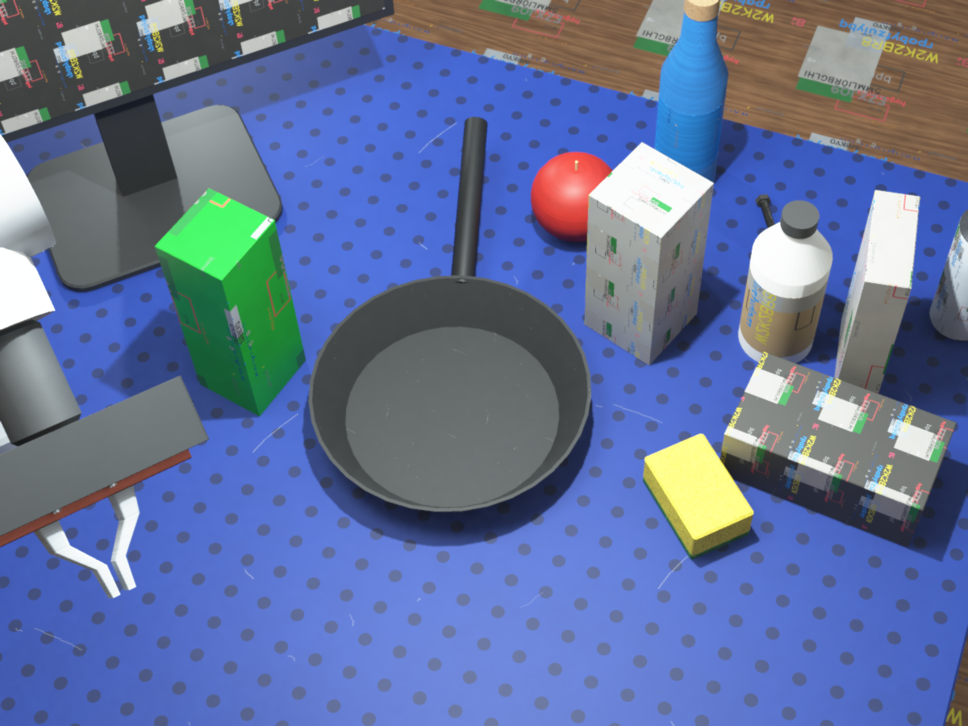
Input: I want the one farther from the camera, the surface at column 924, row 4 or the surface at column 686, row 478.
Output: The surface at column 924, row 4
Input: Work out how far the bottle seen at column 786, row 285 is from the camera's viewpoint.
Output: Approx. 4.3 feet
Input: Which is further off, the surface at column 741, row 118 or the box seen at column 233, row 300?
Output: The surface at column 741, row 118
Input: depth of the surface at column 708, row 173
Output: Approx. 4.9 feet
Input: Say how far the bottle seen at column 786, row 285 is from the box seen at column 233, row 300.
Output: Approx. 1.5 feet
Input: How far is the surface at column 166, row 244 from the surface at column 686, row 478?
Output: Approx. 1.5 feet
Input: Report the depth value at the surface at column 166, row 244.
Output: Approx. 4.1 feet
